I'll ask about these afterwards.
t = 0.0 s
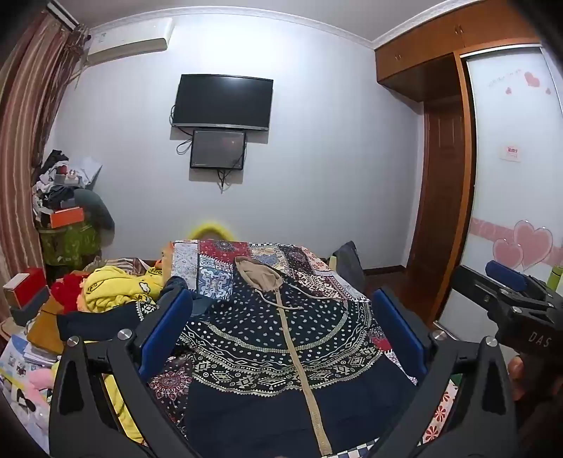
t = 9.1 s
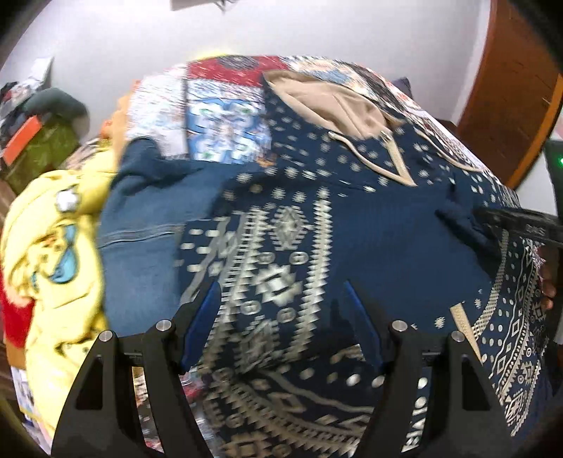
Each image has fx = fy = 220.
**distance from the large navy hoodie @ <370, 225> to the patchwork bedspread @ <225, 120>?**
27.9 centimetres

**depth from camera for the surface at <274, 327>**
15.1 centimetres

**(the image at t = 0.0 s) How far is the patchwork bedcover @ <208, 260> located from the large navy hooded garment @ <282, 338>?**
45.6 centimetres

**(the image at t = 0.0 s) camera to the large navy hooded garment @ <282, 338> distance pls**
49.0 centimetres

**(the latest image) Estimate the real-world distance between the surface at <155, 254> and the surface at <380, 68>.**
160.5 centimetres

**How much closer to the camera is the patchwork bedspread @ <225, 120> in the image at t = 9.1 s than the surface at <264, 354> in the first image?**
11.1 centimetres

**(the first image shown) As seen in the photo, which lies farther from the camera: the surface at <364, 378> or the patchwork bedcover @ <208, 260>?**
the patchwork bedcover @ <208, 260>

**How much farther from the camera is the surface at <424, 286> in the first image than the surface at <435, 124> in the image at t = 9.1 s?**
148.9 centimetres

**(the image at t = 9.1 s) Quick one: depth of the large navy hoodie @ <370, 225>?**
18.7 centimetres

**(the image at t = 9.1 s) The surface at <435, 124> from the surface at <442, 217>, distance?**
41.9 centimetres

